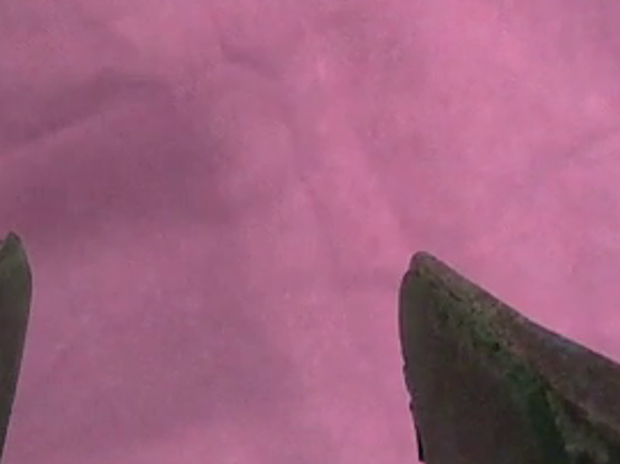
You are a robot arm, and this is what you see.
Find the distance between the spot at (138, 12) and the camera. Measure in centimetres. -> Approx. 17 centimetres
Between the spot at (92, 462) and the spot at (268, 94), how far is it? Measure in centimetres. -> Approx. 11 centimetres
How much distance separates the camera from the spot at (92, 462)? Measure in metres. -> Approx. 0.22 metres
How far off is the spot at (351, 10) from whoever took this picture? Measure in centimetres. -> Approx. 18 centimetres
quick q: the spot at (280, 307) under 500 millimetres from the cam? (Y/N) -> Y
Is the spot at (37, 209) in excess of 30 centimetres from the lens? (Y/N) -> N
